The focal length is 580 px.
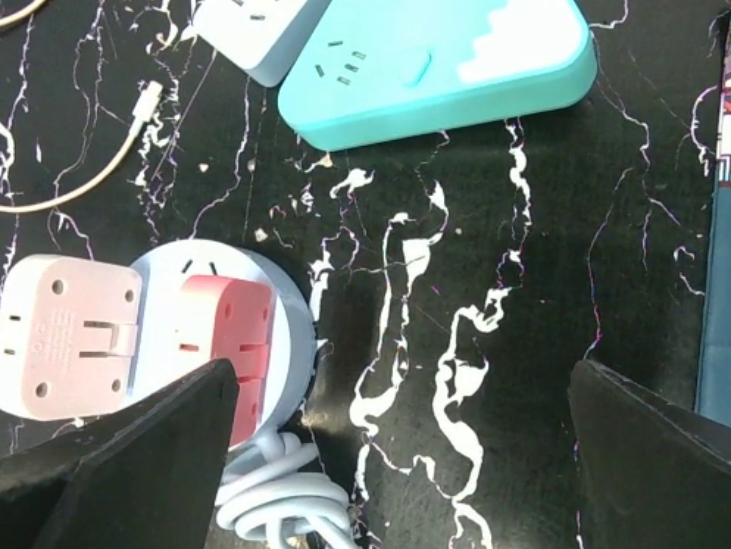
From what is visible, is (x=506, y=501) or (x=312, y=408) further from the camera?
(x=312, y=408)

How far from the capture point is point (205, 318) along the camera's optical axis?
7.92 inches

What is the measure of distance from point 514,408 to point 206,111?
21.6 cm

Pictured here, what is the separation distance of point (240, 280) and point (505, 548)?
0.165 meters

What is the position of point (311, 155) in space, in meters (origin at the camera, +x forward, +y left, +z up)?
(0.292, 0.027, 0.059)

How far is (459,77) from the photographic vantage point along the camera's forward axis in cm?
23.0

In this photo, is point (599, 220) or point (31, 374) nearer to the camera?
point (31, 374)

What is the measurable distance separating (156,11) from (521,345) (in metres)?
0.261

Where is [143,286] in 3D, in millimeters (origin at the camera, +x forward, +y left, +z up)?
(276, 103, -6)

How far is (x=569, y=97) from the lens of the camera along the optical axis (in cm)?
23.2

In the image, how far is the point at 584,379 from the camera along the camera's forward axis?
0.131m

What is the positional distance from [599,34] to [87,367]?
0.267 m

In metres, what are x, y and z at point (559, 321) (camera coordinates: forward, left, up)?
(0.252, -0.087, -0.021)

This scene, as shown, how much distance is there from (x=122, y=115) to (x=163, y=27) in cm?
5.2

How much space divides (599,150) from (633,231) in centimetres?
4.0

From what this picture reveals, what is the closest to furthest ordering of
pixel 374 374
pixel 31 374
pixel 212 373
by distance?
pixel 212 373
pixel 31 374
pixel 374 374

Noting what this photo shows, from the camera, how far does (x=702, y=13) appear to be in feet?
0.816

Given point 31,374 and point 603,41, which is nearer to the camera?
point 31,374

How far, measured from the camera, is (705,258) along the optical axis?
0.781 ft

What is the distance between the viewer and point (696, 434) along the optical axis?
0.287 feet

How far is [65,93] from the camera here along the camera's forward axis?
0.334m

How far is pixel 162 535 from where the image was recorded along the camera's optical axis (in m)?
0.105

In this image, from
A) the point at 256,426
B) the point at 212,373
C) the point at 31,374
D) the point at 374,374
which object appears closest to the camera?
the point at 212,373
